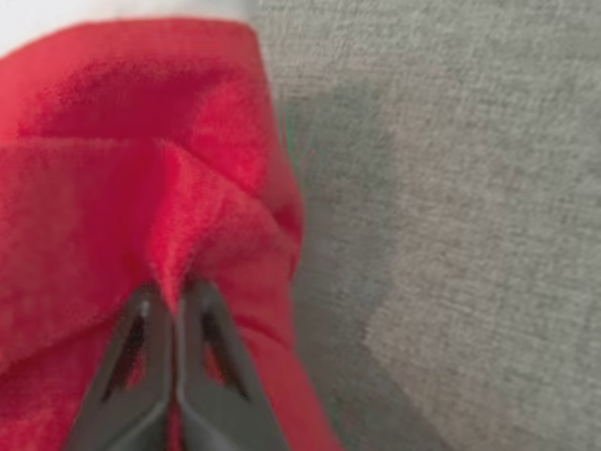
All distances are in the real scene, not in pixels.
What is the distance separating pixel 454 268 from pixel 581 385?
1.02 inches

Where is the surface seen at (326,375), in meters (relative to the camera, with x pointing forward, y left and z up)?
(0.133, -0.005, -0.029)

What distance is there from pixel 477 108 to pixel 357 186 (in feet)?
0.08

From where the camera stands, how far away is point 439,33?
5.31 inches

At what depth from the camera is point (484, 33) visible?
0.13 m

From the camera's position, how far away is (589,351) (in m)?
0.11

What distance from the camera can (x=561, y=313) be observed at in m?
0.12

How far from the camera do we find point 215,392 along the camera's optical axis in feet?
0.26

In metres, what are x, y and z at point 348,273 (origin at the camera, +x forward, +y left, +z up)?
(0.134, -0.009, -0.009)

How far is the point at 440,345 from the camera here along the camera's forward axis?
0.405ft

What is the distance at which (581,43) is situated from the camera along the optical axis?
12.3 centimetres

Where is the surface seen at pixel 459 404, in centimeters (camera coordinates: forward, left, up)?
(12.0, -2.6, -3.0)

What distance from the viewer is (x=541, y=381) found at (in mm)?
115

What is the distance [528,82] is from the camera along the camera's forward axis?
0.13 metres
